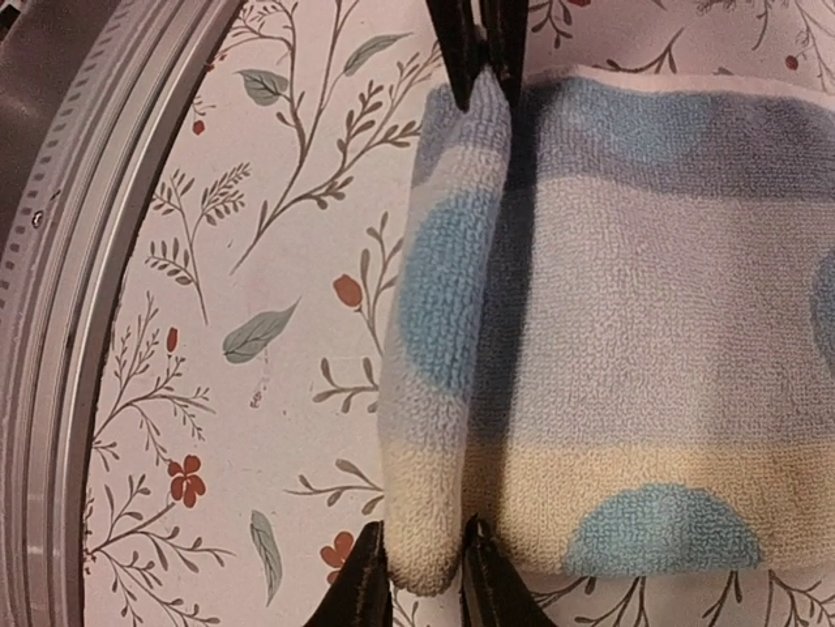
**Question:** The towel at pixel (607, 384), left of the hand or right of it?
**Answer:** right

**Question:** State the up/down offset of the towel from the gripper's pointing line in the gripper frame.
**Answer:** 3.4 centimeters up

